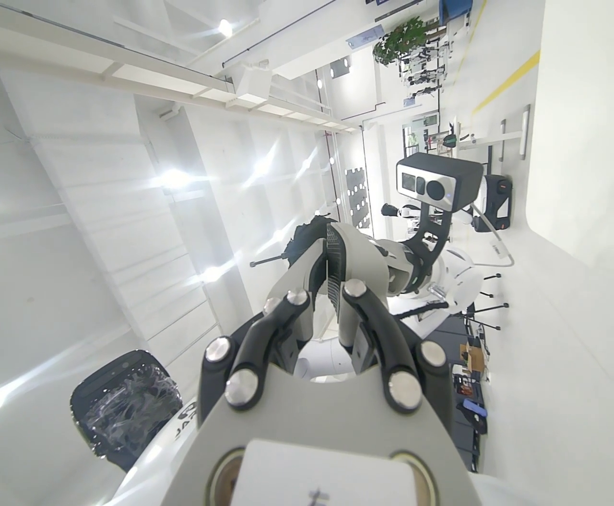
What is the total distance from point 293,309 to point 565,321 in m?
2.29

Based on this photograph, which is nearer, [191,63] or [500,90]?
[500,90]

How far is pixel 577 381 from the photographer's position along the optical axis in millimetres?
1377

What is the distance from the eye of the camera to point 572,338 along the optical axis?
144.1 cm

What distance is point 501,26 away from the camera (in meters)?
2.36

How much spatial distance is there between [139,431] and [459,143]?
8.877 ft

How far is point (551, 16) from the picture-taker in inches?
14.20

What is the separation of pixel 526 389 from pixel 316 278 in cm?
322.4

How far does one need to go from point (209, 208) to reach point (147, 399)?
482.4 centimetres

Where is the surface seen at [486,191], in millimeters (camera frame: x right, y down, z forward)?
(1750, -493, 2318)

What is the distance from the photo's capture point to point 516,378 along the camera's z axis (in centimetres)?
239.4

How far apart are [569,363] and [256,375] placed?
235.1cm

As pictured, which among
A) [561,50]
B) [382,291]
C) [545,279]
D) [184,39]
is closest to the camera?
[382,291]

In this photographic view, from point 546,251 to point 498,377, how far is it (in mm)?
2333

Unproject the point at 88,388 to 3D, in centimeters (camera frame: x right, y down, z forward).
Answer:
(-50.4, 32.3, 45.2)

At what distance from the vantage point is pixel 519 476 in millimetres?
2254

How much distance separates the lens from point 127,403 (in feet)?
1.49

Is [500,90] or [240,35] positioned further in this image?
[240,35]

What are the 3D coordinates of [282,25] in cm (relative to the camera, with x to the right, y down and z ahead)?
(-78.9, -385.0, 389.5)

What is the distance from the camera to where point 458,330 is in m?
3.90

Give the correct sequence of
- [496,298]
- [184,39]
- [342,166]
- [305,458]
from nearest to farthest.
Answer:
[305,458], [496,298], [184,39], [342,166]

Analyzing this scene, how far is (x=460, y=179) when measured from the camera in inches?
6.24

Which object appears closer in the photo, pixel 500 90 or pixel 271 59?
pixel 500 90
